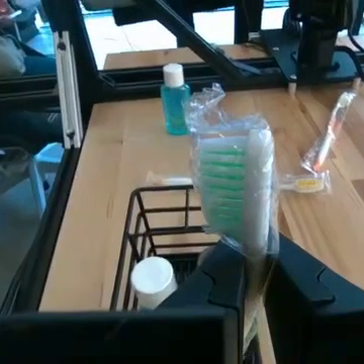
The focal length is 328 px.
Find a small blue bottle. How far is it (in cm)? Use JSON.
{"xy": [176, 96], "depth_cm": 40.2}
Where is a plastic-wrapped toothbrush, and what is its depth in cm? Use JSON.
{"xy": [233, 187], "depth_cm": 8.5}
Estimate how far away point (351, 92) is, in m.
0.501
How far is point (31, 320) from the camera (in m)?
0.034
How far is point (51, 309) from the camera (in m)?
0.271
